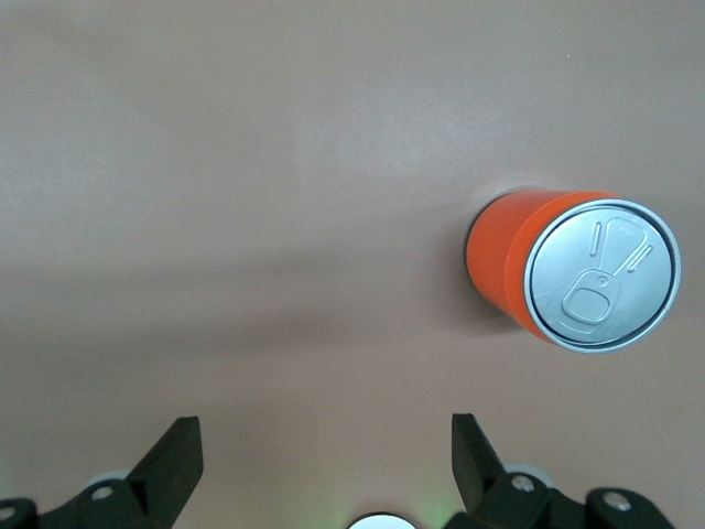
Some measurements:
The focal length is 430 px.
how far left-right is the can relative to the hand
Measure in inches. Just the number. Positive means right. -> 9.7
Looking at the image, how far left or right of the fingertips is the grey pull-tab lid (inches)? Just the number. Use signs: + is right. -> 10.6
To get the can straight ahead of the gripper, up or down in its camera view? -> up
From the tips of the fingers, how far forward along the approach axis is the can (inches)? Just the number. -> 10.9
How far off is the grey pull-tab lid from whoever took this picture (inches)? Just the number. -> 17.2
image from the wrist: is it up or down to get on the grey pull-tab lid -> up
